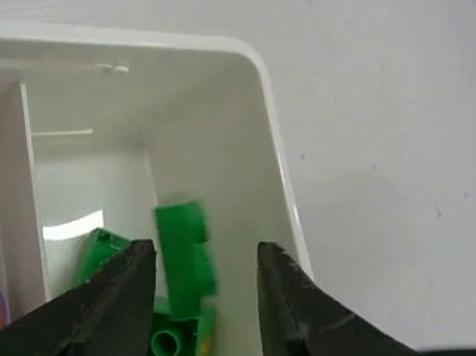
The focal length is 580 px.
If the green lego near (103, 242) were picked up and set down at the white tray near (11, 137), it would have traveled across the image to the left.
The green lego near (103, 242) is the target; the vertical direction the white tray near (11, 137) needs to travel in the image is down.
